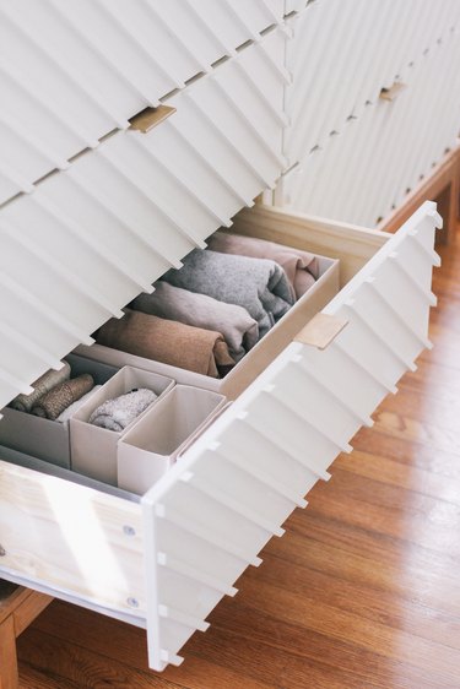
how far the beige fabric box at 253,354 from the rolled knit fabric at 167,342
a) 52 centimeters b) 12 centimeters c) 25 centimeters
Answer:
b) 12 centimeters
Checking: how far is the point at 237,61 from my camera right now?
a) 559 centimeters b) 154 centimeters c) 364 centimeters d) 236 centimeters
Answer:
d) 236 centimeters
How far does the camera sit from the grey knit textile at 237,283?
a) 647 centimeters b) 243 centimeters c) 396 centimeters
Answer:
b) 243 centimeters
